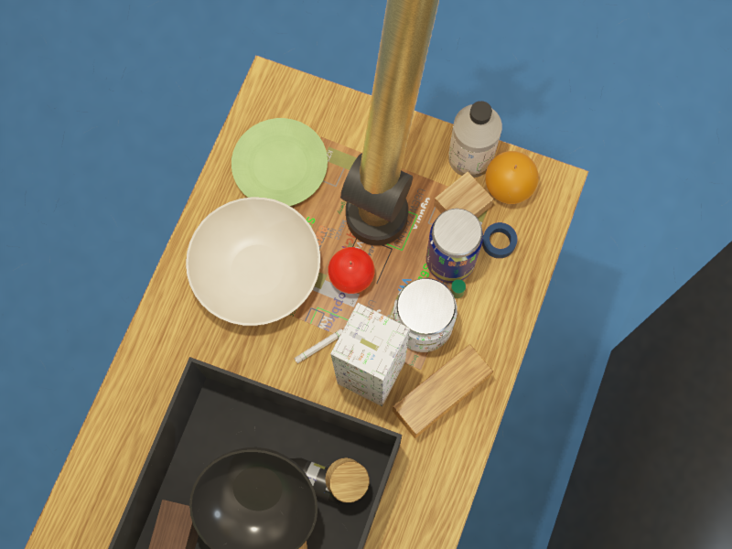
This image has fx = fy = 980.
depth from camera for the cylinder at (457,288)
1.41 meters

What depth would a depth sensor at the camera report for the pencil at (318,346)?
1.41 meters

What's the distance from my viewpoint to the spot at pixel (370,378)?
1.23 meters

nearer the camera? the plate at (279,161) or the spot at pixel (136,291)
The plate at (279,161)

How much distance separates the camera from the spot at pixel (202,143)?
2.53 meters

